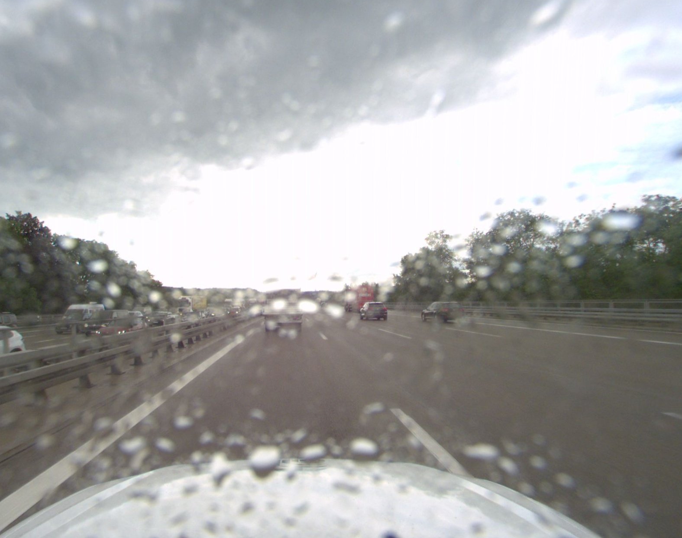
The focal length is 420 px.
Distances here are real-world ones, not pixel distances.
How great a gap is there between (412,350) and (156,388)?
8408mm

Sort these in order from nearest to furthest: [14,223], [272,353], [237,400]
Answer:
1. [237,400]
2. [272,353]
3. [14,223]

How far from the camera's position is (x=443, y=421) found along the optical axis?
211 inches

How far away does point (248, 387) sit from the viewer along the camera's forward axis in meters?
7.31

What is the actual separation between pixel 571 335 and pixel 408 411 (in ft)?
50.0

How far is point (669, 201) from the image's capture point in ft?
103

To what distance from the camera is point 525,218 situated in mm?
84070

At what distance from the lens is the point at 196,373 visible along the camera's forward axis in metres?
8.83

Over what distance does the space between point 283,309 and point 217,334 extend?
336cm

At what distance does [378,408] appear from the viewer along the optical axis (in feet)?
19.8

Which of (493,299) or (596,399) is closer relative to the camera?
(596,399)

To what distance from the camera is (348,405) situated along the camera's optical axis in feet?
20.3

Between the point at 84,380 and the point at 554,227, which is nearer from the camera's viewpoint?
the point at 84,380

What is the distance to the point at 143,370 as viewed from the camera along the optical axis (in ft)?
28.0

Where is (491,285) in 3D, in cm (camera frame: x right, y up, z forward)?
(1798, -225, 5472)

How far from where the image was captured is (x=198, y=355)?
11.8 m

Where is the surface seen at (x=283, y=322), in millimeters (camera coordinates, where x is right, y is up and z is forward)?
(-2880, -2599, 19992)

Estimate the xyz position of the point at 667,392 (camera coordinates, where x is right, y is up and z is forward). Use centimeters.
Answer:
(509, -198, 732)

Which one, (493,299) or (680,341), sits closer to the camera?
(680,341)

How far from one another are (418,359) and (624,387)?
4.58 metres

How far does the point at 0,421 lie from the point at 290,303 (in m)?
17.2

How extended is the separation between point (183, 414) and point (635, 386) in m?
7.58

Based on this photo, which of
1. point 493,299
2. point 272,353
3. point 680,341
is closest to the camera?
point 272,353
